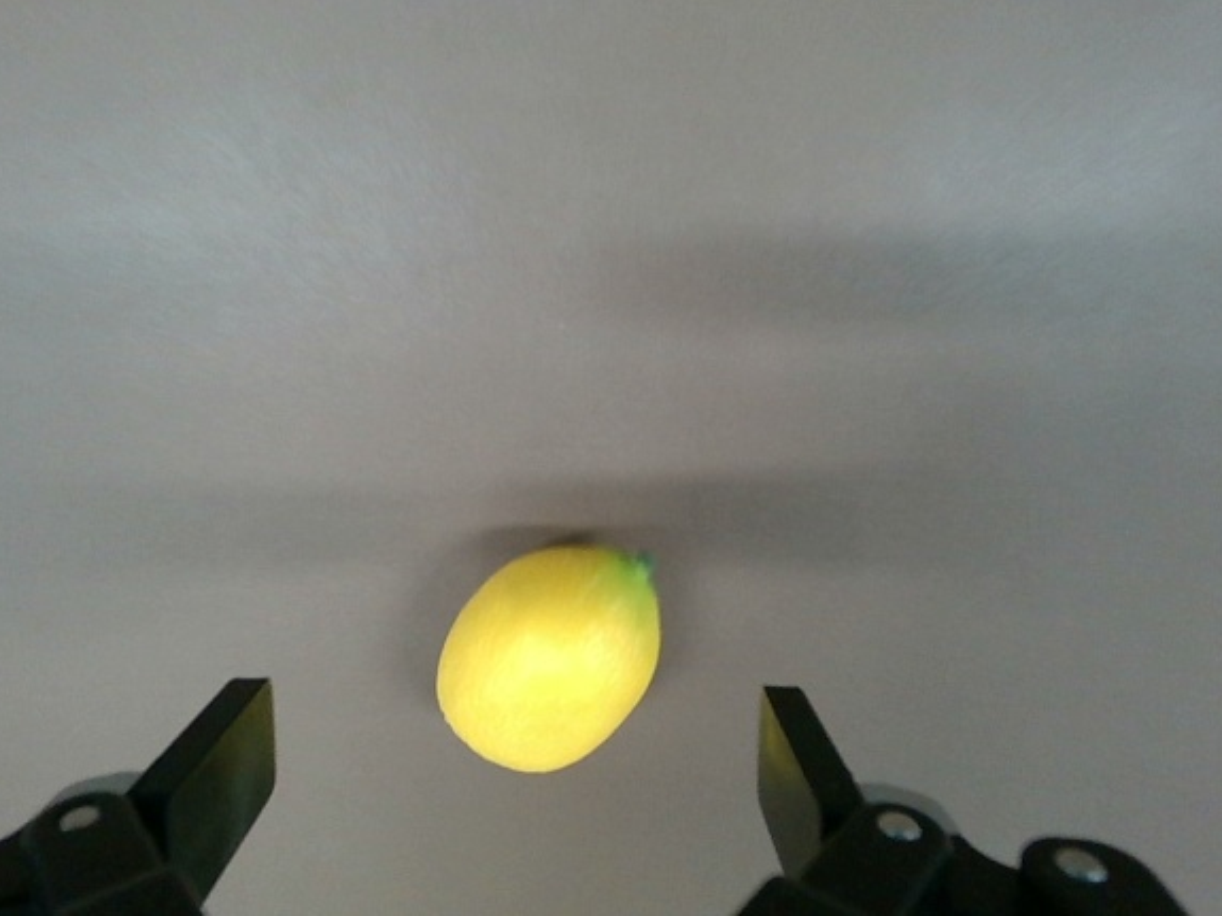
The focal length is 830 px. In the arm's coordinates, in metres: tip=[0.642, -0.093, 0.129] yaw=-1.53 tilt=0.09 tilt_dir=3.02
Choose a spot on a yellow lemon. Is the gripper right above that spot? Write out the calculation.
Yellow lemon: at (551, 651)
Spot straight below the gripper: (539, 578)
Error right in the image ≈ 0.003 m
Error up in the image ≈ -0.016 m
Image right, in the arm's axes = (cos(yaw), sin(yaw)) = (cos(-1.53), sin(-1.53)) = (0.041, -0.999)
Image up, in the arm's axes = (-sin(yaw), cos(yaw)) = (0.999, 0.041)
Move = error right × image right + error up × image up = 0.003 × (0.041, -0.999) + (-0.016) × (0.999, 0.041) = (-0.016, -0.004) m
Goal = tip + move = (0.642, -0.093) + (-0.016, -0.004) = (0.626, -0.097) m
Distance to move = √((-0.016)² + (-0.004)²) = 0.016 m
Lined up (within 0.02 m)? 0.016 < 0.02, so yes
